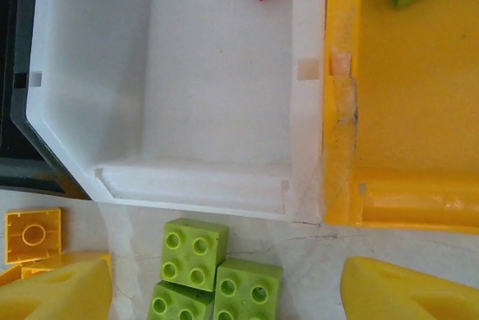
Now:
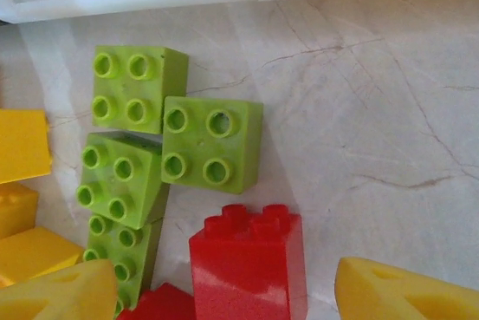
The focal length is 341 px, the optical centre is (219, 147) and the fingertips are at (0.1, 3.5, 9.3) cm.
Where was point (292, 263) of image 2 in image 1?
out of view
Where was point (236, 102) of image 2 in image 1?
[270, 278]
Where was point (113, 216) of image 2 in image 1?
out of view
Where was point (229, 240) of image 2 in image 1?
out of view
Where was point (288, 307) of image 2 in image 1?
out of view
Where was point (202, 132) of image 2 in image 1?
[245, 296]
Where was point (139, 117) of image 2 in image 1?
[199, 281]
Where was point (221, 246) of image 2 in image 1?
out of view
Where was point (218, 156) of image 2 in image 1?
[257, 315]
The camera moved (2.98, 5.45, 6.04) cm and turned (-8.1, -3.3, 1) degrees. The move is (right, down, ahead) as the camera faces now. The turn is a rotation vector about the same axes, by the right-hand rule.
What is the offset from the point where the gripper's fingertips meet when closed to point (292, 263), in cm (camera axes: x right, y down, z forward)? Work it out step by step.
Match in image 1: out of view, so can't triangulate
Depth by eye ≈ 10.8 cm
Right of the camera = (x − centre x) × depth ÷ focal length = (292 − 219) × 10.8 ÷ 341 = 2.3 cm
Down from the camera = (y − centre y) × depth ÷ focal length = (263 − 147) × 10.8 ÷ 341 = 3.7 cm
From the fingertips = (right, down, depth) − fingertips = (2.3, 3.7, 10.8) − (0.1, 3.5, 9.3) = (2.2, 0.2, 1.5) cm
Between the fingers? maybe
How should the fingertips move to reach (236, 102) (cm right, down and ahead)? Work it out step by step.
Match in image 1: (270, 278)
Lens distortion: small
Without the rotation = (270, 278) rotated by (8.1, 3.3, -1) degrees = (289, 225)
Disparity in y = 225 − 102 = 123 px
Pixels from centre = 225 − 147 = 78 px
Depth = (focal length × move down − pixels from centre × move ahead) ÷ disparity = (341 × 5.45 − 78 × 6.04) ÷ 123 = (1858.45 − 471.12) ÷ 123 = 1387.33 ÷ 123 = 11.3 cm
Right of the camera = (x − centre x) × depth ÷ focal length = (236 − 219) × 11.3 ÷ 341 = 0.6 cm
Down from the camera = (y − centre y) × depth ÷ focal length = (102 − 147) × 11.3 ÷ 341 = -1.5 cm
From the fingertips = (right, down, depth) − fingertips = (0.6, -1.5, 11.3) − (0.1, 3.5, 9.3) = (0.5, -5.0, 2.0) cm
Between the fingers? no
